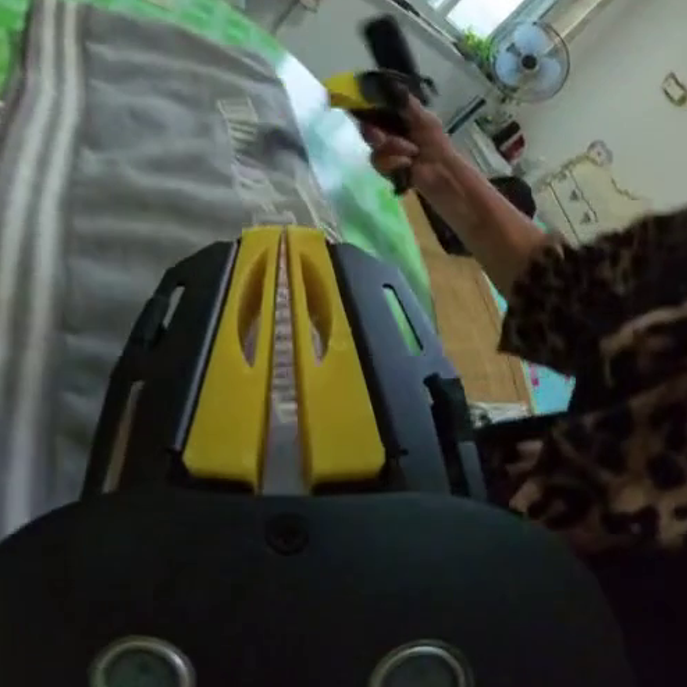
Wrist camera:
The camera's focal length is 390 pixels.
Query: Estimate the camera's range to point (239, 202). No need to be exact.
Result: 0.32 m
Query: Between point (64, 116) and point (274, 2), what's the distance? No need to be exact.
Result: 2.03 m
Query: does point (43, 244) exceed 0.5 m in distance from the camera
True or false?
Result: false
Query: Looking at this photo, what's the depth of point (64, 116)? No need to be exact.
Result: 0.23 m
Query: What is the distance between the camera and point (274, 2)? No need to be exact.
Result: 1.51 m
Query: Could you work out the distance between point (618, 188) and point (262, 210)? No need to be exact.
Result: 2.87 m
